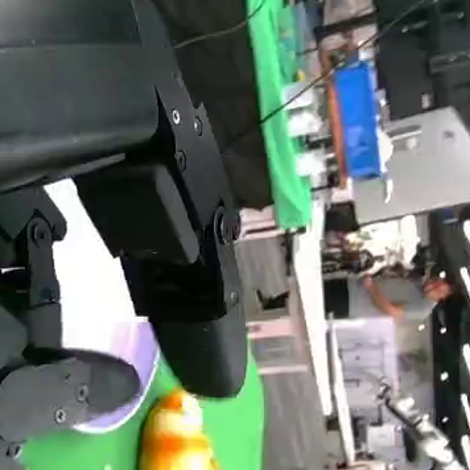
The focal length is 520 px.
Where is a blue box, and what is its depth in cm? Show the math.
Location: (355, 120)
Endpoints: (351, 63), (365, 177)
Apparent span = sqrt((365 - 351)**2 + (177 - 63)**2) = 115 px
Actual span ~ 25.2 cm
Depth = focal length * actual span / apparent span = 520 * 25.2 / 115 = 113.9 cm
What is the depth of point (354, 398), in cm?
430.5
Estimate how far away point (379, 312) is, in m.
4.291
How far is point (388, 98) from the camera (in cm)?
238.4
